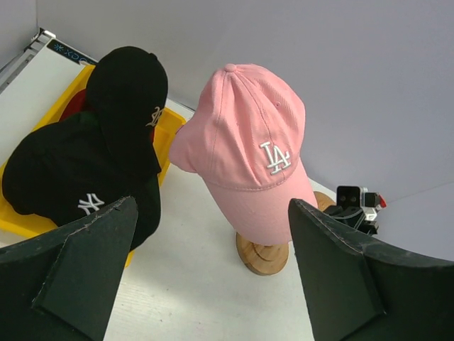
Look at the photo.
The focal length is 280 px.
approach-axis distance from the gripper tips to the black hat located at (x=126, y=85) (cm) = 32.6
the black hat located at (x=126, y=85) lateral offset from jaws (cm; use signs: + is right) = -15.7
